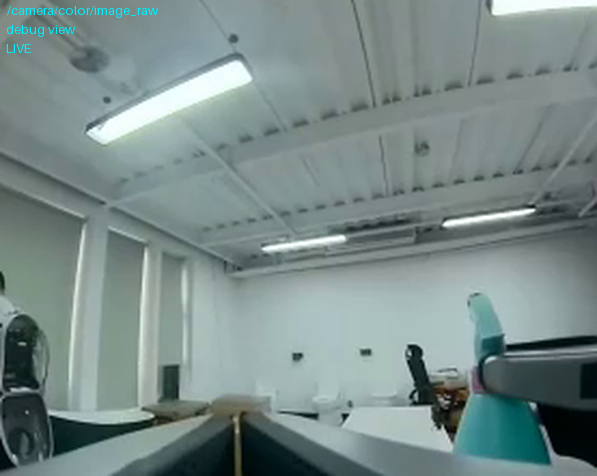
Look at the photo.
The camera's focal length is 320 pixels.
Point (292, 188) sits 3.55 m from the camera.
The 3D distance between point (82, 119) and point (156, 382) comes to 2.97 m.
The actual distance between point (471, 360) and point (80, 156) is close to 5.33 m.
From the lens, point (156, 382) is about 3.36 m away.
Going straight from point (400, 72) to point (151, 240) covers 3.23 m.
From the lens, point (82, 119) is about 2.04 m away.
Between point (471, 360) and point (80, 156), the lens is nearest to point (80, 156).
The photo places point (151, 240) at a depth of 3.75 m.
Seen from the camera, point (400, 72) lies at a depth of 2.05 m.
